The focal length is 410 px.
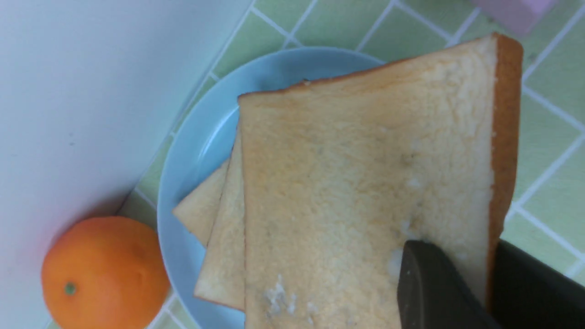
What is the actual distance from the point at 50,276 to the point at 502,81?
0.891ft

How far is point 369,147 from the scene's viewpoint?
12.0 cm

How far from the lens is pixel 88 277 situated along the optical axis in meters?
0.248

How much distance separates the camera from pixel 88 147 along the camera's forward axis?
0.812 feet

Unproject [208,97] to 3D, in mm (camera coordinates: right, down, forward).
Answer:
(-54, -45, 259)

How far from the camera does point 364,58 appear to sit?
223 millimetres

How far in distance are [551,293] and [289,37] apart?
8.42 inches

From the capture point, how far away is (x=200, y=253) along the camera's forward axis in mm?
272

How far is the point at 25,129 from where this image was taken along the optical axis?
208 mm

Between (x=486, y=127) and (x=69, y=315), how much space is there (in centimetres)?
25.8

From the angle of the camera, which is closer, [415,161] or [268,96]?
[415,161]

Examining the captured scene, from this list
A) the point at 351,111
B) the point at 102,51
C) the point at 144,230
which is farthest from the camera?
the point at 144,230

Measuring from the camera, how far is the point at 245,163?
0.157 m

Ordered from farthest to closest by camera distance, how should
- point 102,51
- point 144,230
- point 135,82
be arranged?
point 144,230 → point 135,82 → point 102,51

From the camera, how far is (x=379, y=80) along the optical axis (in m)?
0.119

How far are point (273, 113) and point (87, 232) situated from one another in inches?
6.92

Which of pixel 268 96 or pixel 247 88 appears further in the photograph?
pixel 247 88

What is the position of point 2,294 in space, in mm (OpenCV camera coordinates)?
(-194, 83, 273)

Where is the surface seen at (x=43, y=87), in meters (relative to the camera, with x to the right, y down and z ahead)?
(-0.121, -0.040, 0.200)

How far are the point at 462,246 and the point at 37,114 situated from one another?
205mm

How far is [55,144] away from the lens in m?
0.228

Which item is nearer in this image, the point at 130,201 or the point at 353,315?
the point at 353,315

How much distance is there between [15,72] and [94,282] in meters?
0.127
